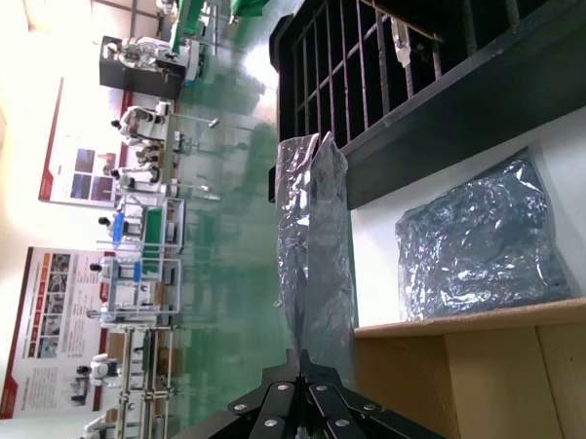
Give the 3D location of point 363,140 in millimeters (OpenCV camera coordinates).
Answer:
(79, -89, 434)

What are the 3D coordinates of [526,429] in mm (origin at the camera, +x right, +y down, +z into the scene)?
(233, 210, 382)

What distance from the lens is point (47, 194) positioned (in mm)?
6834

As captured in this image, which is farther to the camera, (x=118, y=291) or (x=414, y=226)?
(x=118, y=291)

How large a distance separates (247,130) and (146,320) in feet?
12.737

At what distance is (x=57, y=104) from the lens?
7.184m

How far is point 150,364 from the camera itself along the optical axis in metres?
5.861

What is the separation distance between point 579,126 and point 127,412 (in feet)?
22.287

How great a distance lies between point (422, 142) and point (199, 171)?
5.808 metres

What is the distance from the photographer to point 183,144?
735.7 cm

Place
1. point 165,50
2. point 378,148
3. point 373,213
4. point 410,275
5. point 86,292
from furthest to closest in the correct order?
point 86,292 > point 165,50 > point 373,213 > point 410,275 > point 378,148

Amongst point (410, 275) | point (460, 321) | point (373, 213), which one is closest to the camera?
point (460, 321)

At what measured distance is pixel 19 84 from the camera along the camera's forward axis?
696.3 centimetres

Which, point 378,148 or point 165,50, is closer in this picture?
point 378,148

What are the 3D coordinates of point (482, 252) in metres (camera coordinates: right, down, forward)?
(0.216, 0.038, 0.440)

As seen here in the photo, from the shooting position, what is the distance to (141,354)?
601.4 centimetres

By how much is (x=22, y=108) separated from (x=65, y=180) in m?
1.550

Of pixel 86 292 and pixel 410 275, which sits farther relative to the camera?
pixel 86 292

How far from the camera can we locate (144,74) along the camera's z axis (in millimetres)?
7012

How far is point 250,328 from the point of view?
3451mm

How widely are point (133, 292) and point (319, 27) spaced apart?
657.0cm

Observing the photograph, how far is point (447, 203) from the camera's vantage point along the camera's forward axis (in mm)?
494

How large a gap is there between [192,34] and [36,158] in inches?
149.27
